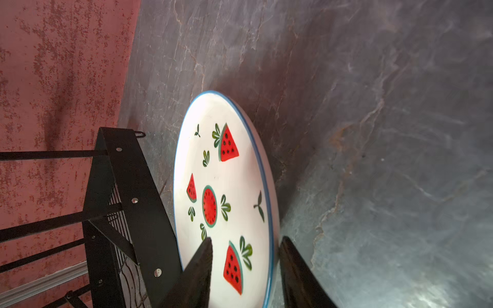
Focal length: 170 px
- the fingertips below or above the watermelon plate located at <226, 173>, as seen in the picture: Below
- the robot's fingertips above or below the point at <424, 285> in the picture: Above
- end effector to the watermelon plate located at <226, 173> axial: 3 inches
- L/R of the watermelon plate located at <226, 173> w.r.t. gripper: Left
